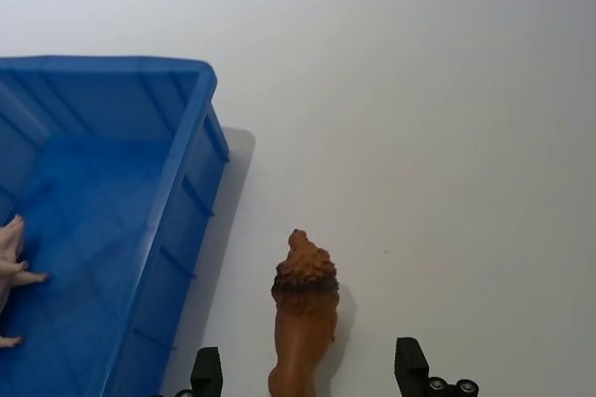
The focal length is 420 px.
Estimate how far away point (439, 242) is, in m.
0.267
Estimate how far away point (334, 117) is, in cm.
32.1
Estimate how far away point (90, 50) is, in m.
0.395
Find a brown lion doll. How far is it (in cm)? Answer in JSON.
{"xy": [303, 313], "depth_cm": 20.2}
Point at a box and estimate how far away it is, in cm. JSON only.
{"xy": [186, 218], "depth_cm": 26.1}
